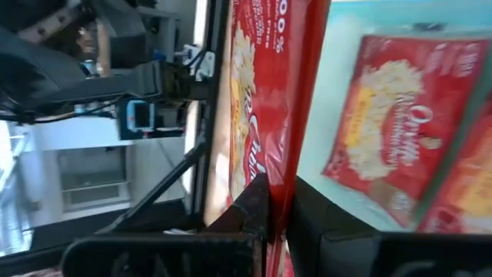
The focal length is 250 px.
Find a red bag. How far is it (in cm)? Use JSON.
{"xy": [416, 73], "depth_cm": 20.7}
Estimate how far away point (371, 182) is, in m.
0.247
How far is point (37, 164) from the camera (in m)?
4.219
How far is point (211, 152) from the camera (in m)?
0.609
